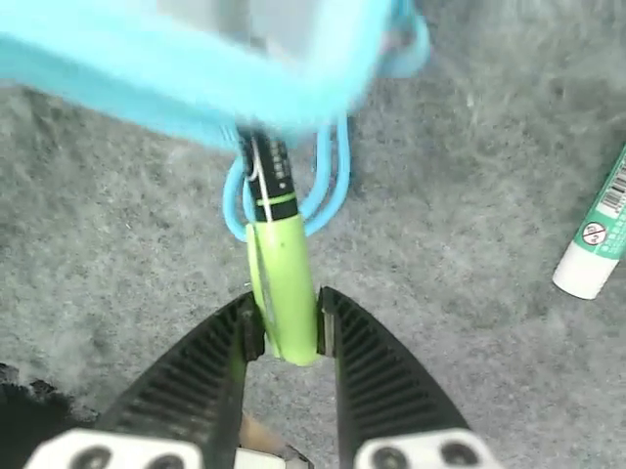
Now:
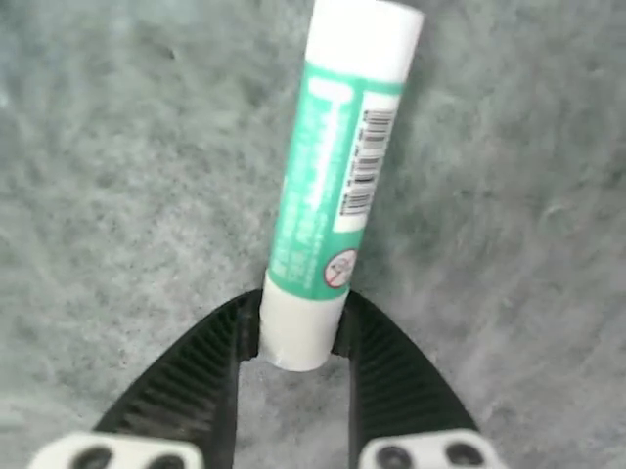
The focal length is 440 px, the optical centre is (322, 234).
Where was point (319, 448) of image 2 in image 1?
[533, 335]
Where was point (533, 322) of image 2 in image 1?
out of view
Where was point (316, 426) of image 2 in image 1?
[538, 319]
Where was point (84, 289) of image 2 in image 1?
[437, 213]
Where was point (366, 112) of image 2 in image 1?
out of view
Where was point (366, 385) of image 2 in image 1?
on the gripper
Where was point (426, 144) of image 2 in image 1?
out of view
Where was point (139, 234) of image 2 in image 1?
[485, 183]
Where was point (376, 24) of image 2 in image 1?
out of view
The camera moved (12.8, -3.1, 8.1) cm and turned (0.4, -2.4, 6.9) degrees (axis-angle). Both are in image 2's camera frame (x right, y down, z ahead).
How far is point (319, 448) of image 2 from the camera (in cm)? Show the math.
In image 1: (533, 335)
Lens distortion: small
With the camera's turn undone = (533, 335) rotated by (-0.4, 2.4, -6.9) degrees = (568, 313)
Shift in x = 568 - 319 = 249 px
Pixels from centre = 568 - 322 = 246 px
Depth = (focal length · move right - pixels from centre · move ahead) / shift = (440 · 12.8 - 246 · 8.1) / 249 = (5632 - 1992.6) / 249 = 3639.4 / 249 = 14.6 cm
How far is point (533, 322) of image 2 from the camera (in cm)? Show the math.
In image 1: out of view, so can't triangulate
Depth ≈ 12.8 cm
